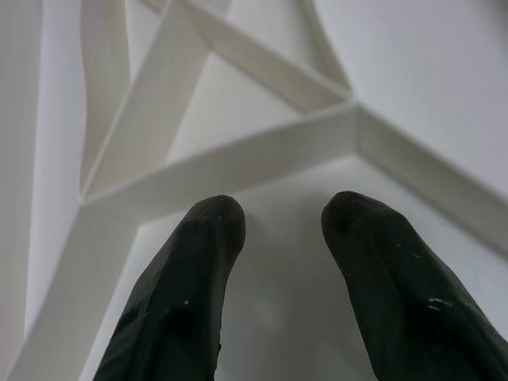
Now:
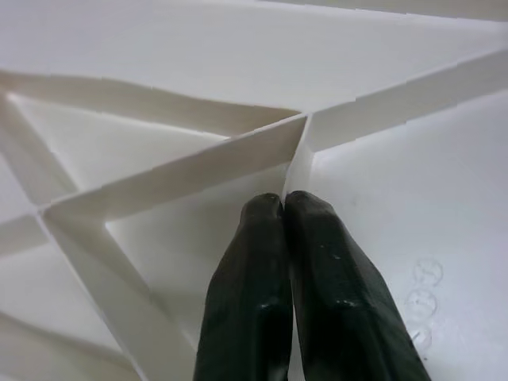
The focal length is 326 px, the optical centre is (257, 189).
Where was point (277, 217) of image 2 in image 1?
on the gripper
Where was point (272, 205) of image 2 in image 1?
on the gripper
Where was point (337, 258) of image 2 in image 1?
on the gripper
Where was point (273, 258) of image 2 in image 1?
on the gripper
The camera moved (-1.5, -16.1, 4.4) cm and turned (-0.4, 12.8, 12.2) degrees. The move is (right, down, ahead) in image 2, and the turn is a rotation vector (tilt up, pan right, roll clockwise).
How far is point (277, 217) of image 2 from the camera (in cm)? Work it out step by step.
Same point in image 1: it moves with the camera, so can't triangulate
Estimated depth ≈ 7.6 cm
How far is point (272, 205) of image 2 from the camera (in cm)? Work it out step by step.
Same point in image 1: it moves with the camera, so can't triangulate
Estimated depth ≈ 8.4 cm
